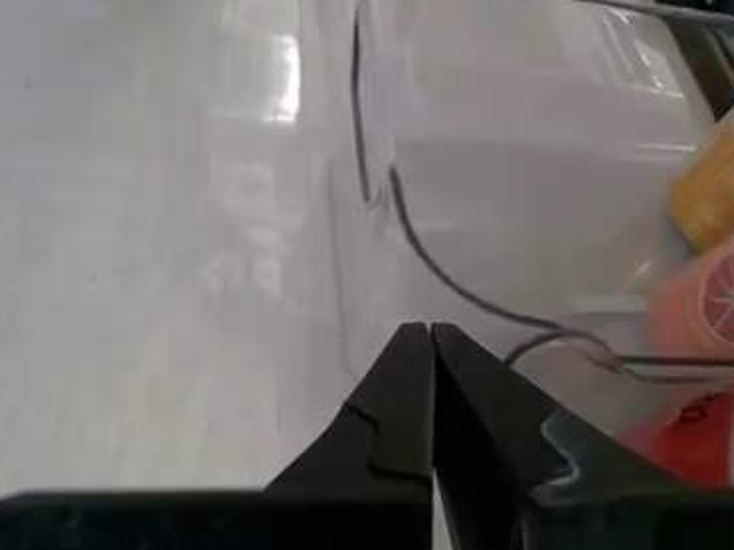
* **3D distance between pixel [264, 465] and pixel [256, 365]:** 3.7 cm.
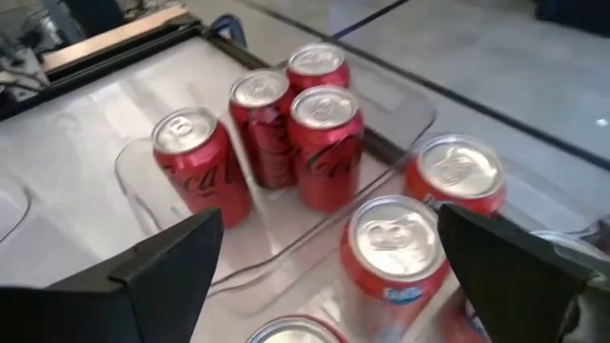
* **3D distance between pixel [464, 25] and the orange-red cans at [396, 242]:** 264.0 cm.
